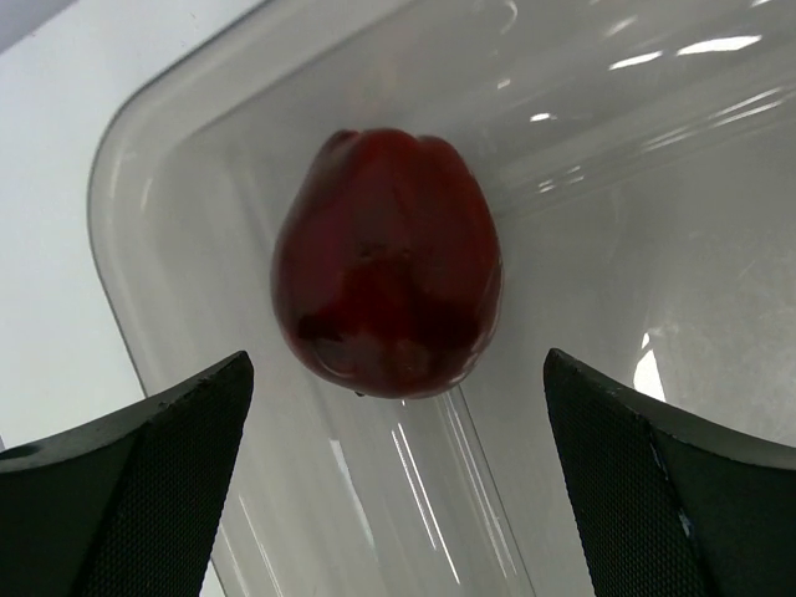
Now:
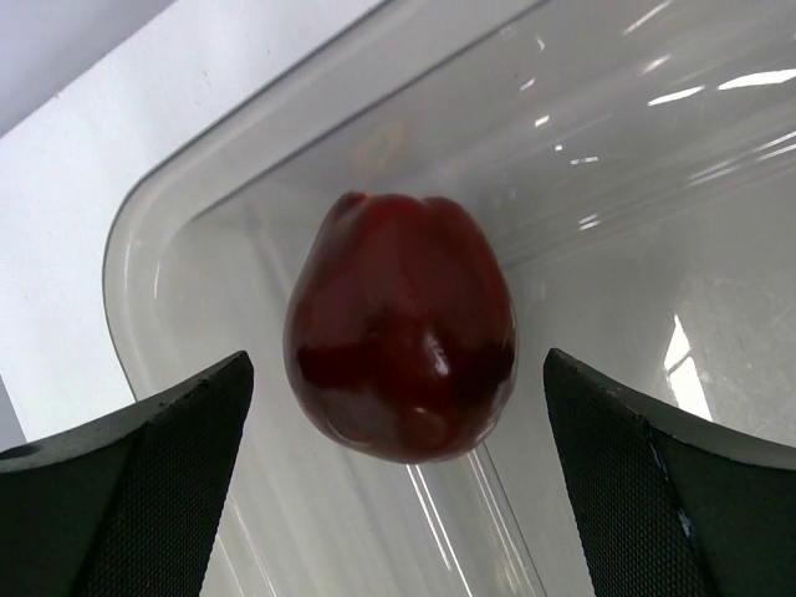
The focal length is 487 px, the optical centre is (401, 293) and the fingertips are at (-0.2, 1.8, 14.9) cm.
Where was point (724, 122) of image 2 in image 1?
[683, 86]
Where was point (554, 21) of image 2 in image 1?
out of view
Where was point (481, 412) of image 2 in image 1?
[462, 353]
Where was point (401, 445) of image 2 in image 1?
[383, 379]
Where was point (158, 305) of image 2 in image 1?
[146, 229]
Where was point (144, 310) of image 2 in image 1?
[132, 235]
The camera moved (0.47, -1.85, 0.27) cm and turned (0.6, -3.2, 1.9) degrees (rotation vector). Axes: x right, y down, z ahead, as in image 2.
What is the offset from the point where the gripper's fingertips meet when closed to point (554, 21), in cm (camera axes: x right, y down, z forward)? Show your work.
In image 1: out of view, so can't triangulate
Estimated depth ≈ 16.2 cm
Right of the camera = (x − centre x) × depth / focal length = (554 − 401) × 16.2 / 487 = 5.1 cm
Down from the camera = (y − centre y) × depth / focal length = (21 − 293) × 16.2 / 487 = -9.0 cm
Offset = (right, down, depth) − fingertips = (5.1, -9.0, 16.2) − (-0.2, 1.8, 14.9) = (5.3, -10.8, 1.3) cm
Between the fingers? no
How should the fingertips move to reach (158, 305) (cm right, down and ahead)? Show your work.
In image 1: (146, 229)
Lens distortion: small
Without the rotation = (146, 229) rotated by (-0.6, 3.2, -1.9) degrees = (178, 244)
Parallax in y = 244 − 305 = -61 px
Pixels from centre = 244 − 293 = -49 px
Depth = (focal length × move down − pixels from centre × move ahead) / parallax = (487 × (-1.85) − (-49) × 0.27) / (-61) = (-900.95 − (-13.23)) / (-61) = -887.72 / (-61) = 14.6 cm
Right of the camera = (x − centre x) × depth / focal length = (158 − 401) × 14.6 / 487 = -7.3 cm
Down from the camera = (y − centre y) × depth / focal length = (305 − 293) × 14.6 / 487 = 0.4 cm
Offset = (right, down, depth) − fingertips = (-7.3, 0.4, 14.6) − (-0.2, 1.8, 14.9) = (-7.1, -1.4, -0.3) cm
Between the fingers? no
